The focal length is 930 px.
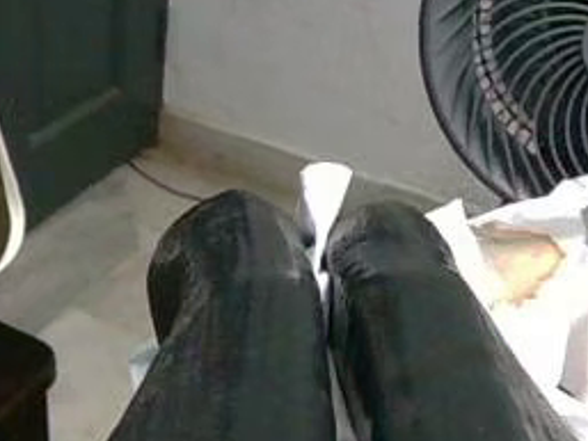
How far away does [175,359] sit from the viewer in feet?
0.224

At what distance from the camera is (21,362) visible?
61.7 centimetres

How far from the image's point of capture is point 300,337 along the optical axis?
0.226 feet

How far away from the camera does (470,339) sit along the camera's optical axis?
7.0 centimetres

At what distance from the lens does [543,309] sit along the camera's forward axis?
0.110 m

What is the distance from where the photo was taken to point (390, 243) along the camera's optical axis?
3.38 inches

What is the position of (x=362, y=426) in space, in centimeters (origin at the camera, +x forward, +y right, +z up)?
(6.9, 0.5, -1.5)

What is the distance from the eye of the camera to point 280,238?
0.083m

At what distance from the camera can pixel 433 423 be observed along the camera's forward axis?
2.49 inches

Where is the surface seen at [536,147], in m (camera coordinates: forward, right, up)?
(0.612, 0.156, 0.047)

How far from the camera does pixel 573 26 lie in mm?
577
